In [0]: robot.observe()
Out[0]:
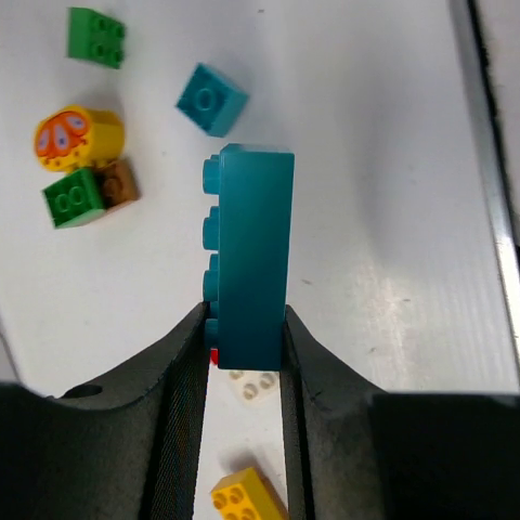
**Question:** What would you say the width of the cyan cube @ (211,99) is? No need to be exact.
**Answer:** 0.04 meters

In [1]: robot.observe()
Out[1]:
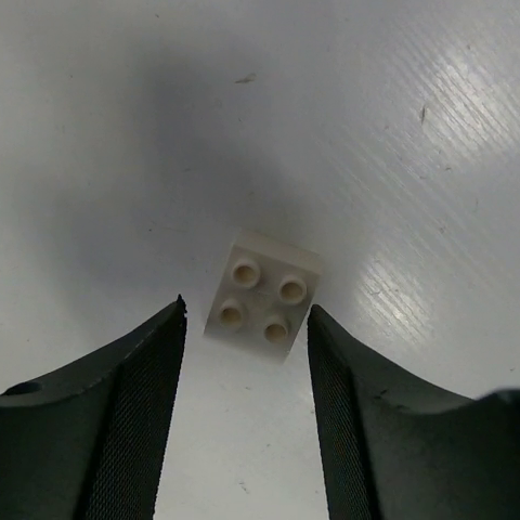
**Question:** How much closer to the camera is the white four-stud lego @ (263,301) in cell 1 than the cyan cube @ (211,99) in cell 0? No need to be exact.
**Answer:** 0.12 meters

